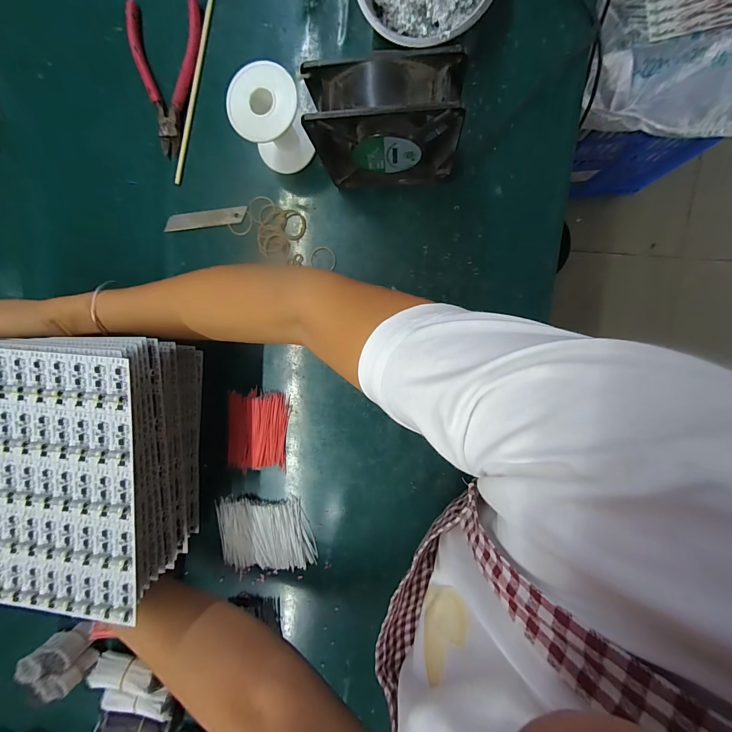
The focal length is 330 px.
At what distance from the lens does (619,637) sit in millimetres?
116

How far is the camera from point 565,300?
1004mm

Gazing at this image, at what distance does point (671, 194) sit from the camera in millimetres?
941

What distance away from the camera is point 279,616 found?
43.0 centimetres

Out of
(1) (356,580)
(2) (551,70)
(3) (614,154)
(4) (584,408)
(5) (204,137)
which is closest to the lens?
(4) (584,408)

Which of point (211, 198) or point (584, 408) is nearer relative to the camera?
point (584, 408)

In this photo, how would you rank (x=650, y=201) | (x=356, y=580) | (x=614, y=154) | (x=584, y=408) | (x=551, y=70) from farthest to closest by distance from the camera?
(x=650, y=201)
(x=614, y=154)
(x=356, y=580)
(x=551, y=70)
(x=584, y=408)

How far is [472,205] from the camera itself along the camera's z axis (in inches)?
13.48

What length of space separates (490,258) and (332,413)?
247mm

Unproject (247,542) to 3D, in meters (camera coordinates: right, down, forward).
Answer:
(-0.149, 0.223, 0.416)

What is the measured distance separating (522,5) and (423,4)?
9.6 centimetres

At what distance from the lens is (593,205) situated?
0.924m

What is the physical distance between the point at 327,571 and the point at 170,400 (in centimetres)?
28.0

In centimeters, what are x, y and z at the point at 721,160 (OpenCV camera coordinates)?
(98.0, -56.5, 90.9)

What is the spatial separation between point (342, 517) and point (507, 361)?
1.063 ft

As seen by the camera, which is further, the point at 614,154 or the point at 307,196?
the point at 614,154

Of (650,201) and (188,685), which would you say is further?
(650,201)

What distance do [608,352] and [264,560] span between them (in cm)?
44.0

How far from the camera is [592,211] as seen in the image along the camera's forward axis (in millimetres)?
937

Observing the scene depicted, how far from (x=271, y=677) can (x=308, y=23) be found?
66.1 centimetres

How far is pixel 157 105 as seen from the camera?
359 millimetres

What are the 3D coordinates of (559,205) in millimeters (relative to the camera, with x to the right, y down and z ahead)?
(191, -159, 326)

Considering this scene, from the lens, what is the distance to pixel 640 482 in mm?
101
